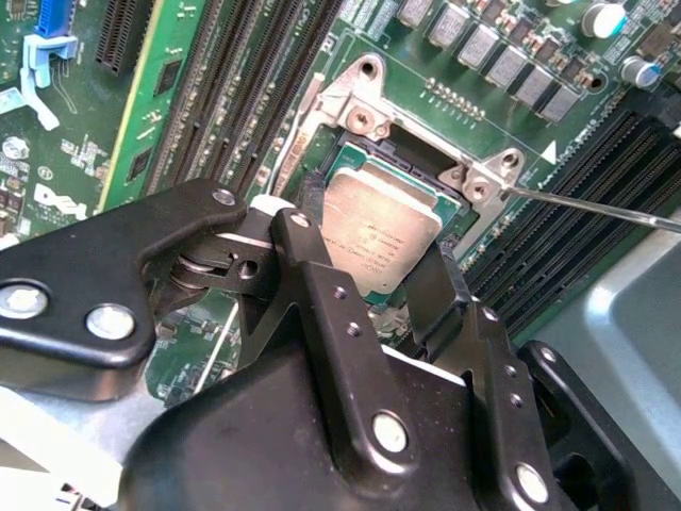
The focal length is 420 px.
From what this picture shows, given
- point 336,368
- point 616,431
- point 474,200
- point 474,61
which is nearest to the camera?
point 336,368

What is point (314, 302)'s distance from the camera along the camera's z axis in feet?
0.256

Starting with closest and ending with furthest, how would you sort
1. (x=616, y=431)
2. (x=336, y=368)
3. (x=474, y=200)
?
1. (x=336, y=368)
2. (x=616, y=431)
3. (x=474, y=200)

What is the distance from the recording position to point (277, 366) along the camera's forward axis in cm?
6.9

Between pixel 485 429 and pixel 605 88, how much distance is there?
11.2cm

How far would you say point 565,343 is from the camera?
6.62 inches

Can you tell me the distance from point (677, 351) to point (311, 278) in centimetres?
12.8

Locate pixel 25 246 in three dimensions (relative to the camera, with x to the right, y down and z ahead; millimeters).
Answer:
(-49, -1, 64)

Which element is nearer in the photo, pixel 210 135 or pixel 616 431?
pixel 616 431

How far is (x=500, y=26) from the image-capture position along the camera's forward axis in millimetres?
118

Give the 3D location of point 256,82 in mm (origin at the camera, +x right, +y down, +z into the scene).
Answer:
(-25, -52, 129)

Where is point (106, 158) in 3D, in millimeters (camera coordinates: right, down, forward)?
(-81, -33, 146)

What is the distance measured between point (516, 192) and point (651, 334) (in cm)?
7.0

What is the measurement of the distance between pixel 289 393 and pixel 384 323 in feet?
0.378

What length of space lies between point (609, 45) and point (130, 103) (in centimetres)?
13.3

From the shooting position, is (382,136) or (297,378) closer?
(297,378)

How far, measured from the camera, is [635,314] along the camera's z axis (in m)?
0.152

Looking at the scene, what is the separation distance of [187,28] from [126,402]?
98 mm

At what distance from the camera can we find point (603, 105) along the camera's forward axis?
0.130 metres

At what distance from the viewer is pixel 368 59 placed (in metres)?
0.124

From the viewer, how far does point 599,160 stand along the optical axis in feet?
0.454

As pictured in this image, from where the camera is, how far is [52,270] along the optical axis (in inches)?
2.47
